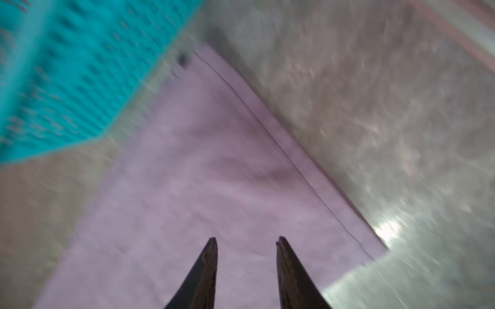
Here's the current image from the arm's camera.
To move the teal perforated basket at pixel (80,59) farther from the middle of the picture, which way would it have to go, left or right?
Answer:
Left
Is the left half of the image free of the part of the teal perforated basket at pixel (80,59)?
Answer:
No
